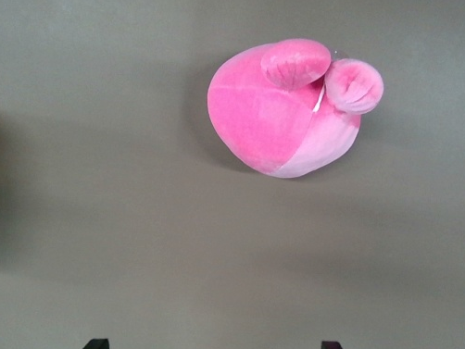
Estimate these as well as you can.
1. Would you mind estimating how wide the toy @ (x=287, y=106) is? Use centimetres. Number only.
17.8
